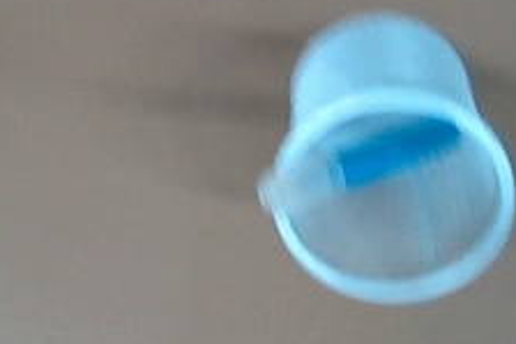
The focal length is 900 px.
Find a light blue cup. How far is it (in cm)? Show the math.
Pixel: (353, 178)
Edges: (273, 214), (479, 116)
Span in the image = √((479 − 273)² + (214 − 116)²) = 228 px
Actual span ≈ 8.6 cm
Depth = focal length × actual span ÷ span in the image = 900 × 8.6 ÷ 228 = 33.9 cm
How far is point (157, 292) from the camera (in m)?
0.50
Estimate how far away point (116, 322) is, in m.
0.51
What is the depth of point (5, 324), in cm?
52.6
